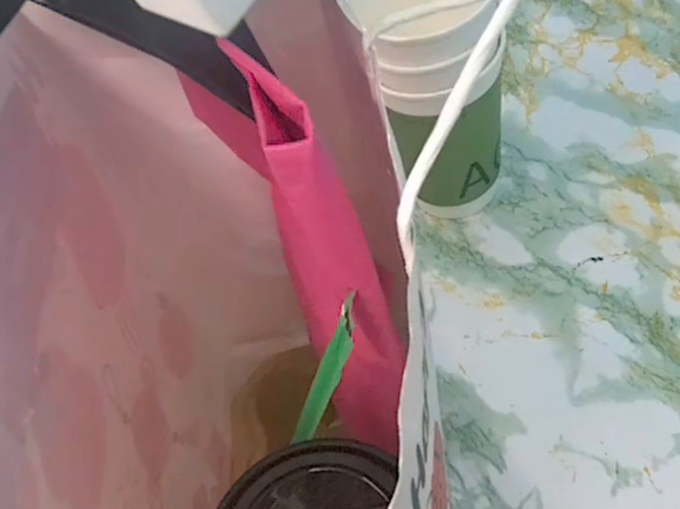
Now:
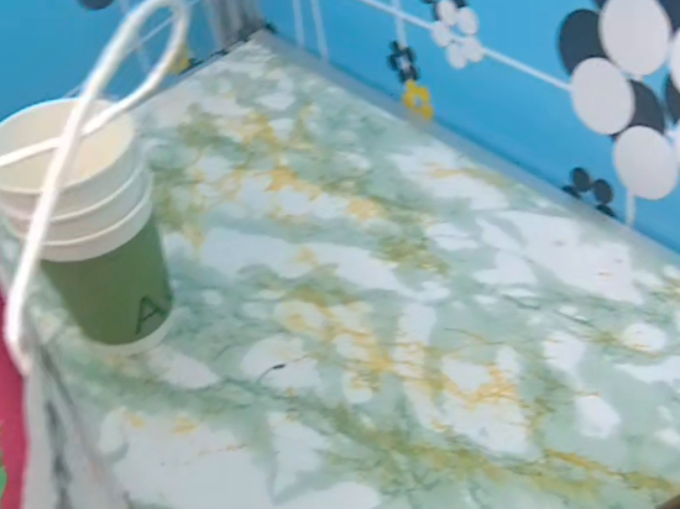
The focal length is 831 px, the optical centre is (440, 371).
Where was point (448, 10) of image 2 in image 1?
out of view
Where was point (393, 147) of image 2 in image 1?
out of view
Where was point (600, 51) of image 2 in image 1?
out of view
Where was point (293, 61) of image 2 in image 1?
out of view
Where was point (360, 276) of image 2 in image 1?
out of view
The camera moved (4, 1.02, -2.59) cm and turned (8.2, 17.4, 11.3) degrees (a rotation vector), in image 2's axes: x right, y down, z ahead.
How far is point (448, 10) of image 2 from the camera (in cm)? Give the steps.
Match in image 1: out of view, so can't triangulate
Estimated depth ≈ 68.2 cm
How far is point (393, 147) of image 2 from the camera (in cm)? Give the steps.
Match in image 1: out of view, so can't triangulate
Estimated depth ≈ 71.0 cm
